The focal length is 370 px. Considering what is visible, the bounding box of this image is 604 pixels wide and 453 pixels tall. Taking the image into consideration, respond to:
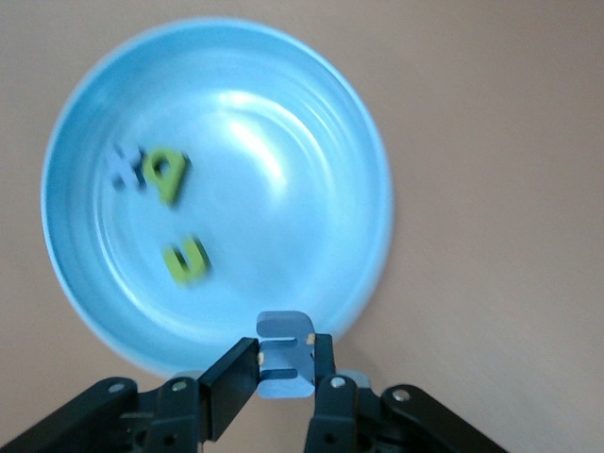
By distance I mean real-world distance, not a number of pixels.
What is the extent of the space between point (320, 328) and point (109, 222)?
0.147 metres

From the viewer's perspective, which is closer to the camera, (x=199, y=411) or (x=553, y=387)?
(x=199, y=411)

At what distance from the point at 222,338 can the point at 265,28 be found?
0.176m

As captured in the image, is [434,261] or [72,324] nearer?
[434,261]

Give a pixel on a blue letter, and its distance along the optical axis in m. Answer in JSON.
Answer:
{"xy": [283, 332], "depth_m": 0.143}

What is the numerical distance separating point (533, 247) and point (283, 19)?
0.653 ft

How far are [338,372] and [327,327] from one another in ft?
0.206

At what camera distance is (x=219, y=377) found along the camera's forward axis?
12.0cm

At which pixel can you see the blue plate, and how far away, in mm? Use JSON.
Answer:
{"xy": [283, 142], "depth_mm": 217}

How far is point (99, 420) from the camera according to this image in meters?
0.097

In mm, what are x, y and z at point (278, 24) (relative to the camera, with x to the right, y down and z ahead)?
(-16, -125, 220)

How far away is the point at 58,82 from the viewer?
0.237 metres

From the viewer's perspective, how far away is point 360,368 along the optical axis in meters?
0.220

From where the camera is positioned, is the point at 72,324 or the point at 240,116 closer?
the point at 240,116

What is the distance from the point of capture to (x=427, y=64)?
211 millimetres

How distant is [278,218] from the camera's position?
21.9 centimetres

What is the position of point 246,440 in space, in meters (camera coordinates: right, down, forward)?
(-0.037, 0.132, 0.229)

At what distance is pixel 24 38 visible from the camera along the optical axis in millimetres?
239

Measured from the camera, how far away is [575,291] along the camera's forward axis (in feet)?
0.673
